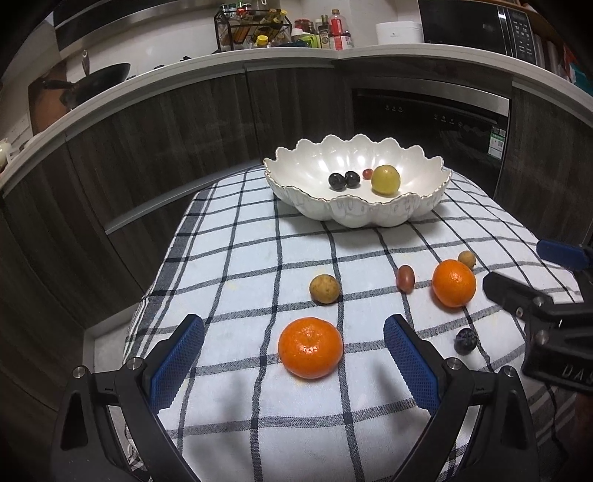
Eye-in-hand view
1. How far is point (194,204) beyond point (143,341) as seen from the camera? In millimeters, please.
About 203 millimetres.
2. Find the distance between point (229,131) and the camera. In millimeters, please.
About 628 millimetres.
3. Order point (134,259) and point (450,331) by distance to the camera: which is closest?
Point (450,331).
4. Camera-wise, point (169,270) or point (420,201), which is closer?
Point (420,201).
5. How far would I have to move to get from point (143,341) to point (169,270) in a straight line? In millimeters, please.
About 102 millimetres.
6. Please compute the straight-line distance between point (134,259) and point (450,331). In millimeters, please.
About 860 millimetres.
